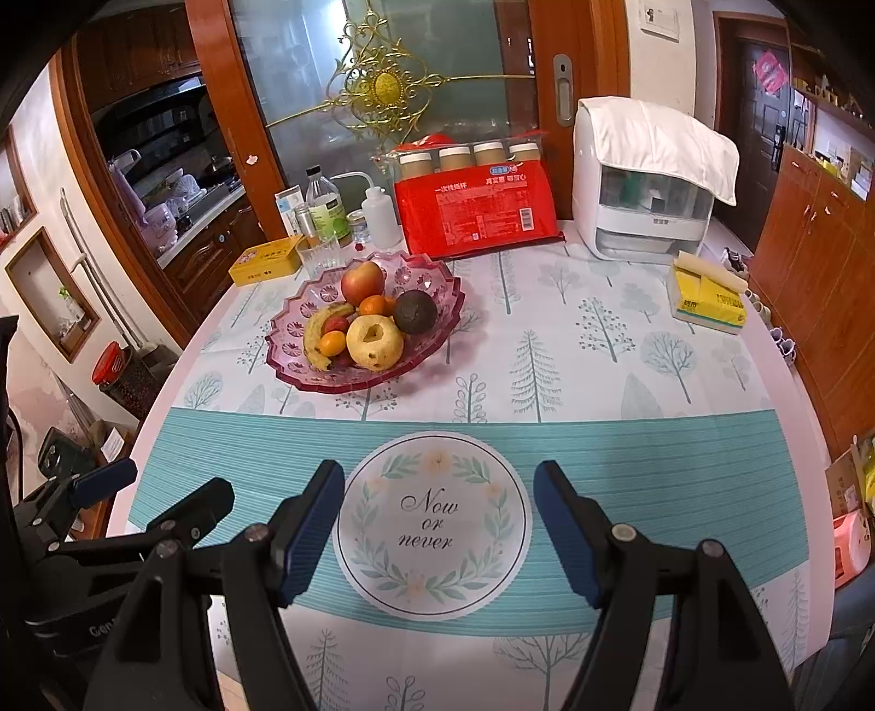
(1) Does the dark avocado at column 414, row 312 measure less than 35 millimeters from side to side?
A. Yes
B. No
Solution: B.
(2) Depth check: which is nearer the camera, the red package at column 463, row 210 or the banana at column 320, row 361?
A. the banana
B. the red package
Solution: A.
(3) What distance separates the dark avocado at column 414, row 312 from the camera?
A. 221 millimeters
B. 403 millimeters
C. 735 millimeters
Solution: B.
